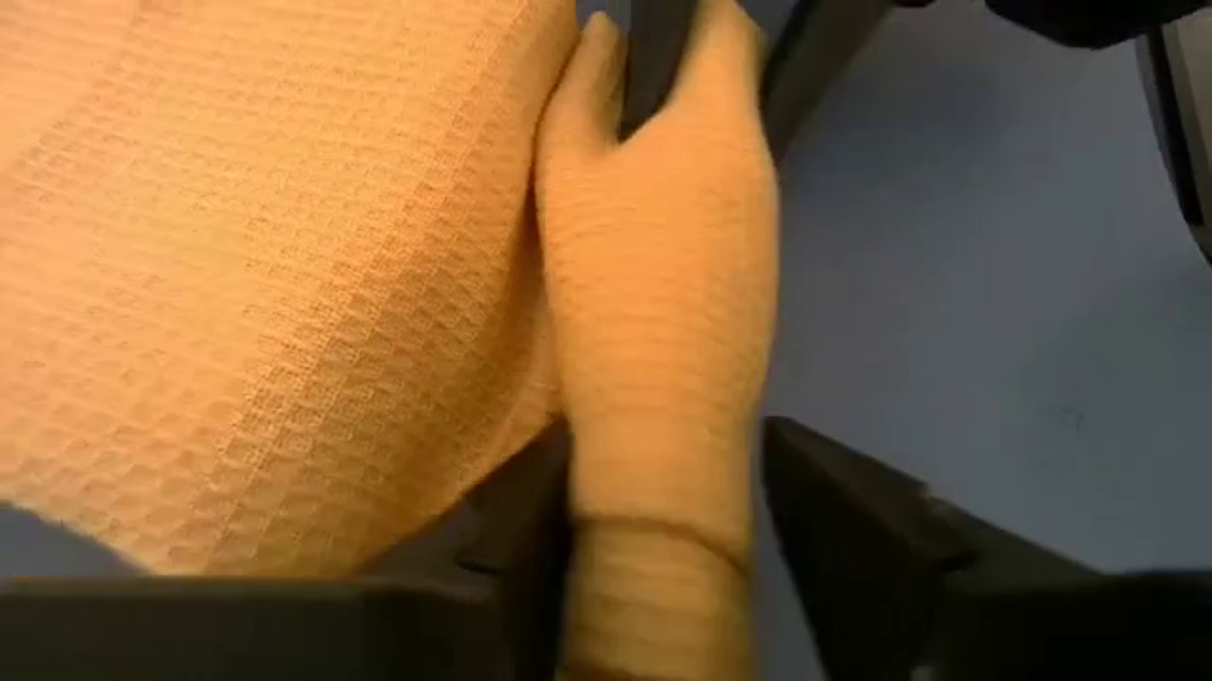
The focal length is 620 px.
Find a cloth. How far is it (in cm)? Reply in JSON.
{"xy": [658, 243], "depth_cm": 10.6}
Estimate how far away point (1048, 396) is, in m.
0.139
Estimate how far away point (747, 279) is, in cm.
10.7
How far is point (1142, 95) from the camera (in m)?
0.171
